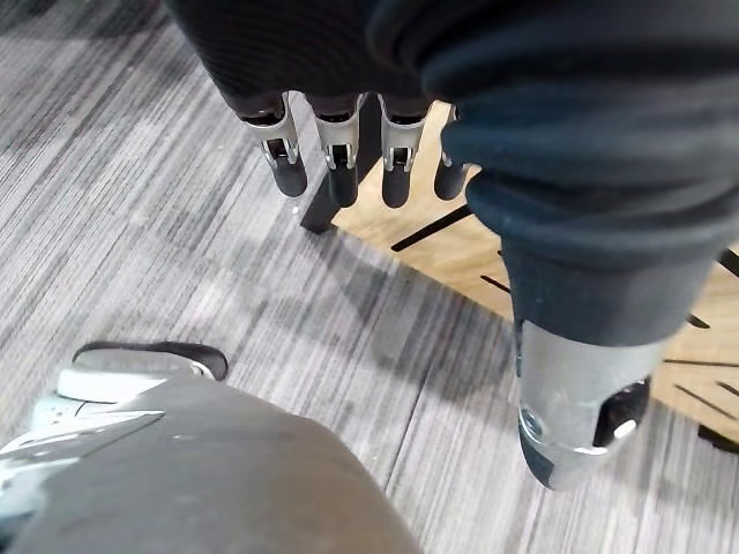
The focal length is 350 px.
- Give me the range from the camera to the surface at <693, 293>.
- approximately 0.070 m
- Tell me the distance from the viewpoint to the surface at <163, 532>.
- approximately 0.089 m
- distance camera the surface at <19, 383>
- approximately 0.465 m
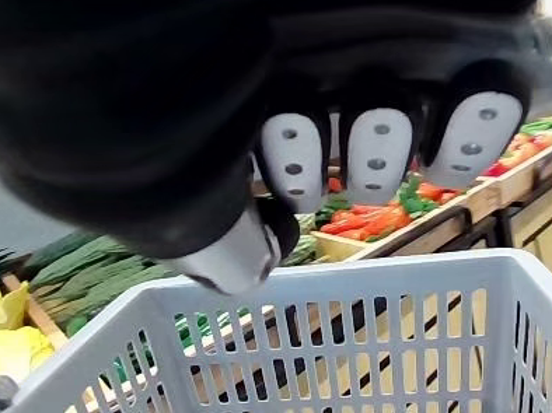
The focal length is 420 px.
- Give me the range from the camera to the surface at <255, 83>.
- approximately 0.065 m
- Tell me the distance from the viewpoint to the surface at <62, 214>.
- approximately 0.068 m
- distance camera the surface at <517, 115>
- approximately 0.073 m
